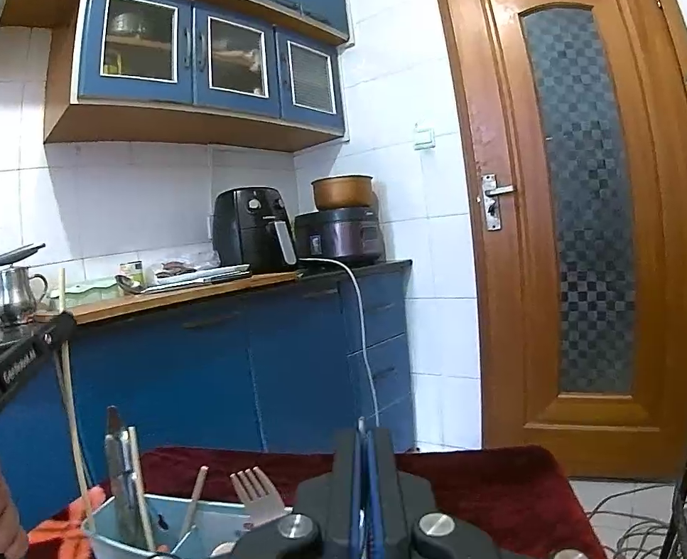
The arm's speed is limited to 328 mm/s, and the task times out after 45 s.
Query: Okay, the red cloth at (470, 476) versus the blue kitchen counter at (229, 291): which one's closer to the camera?
Result: the red cloth
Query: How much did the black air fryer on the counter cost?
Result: The photo doesn't show its price, so I can't tell.
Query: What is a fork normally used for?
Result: It is normally used for picking up and eating food.
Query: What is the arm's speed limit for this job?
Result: 328 mm/s
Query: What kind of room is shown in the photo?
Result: A kitchen
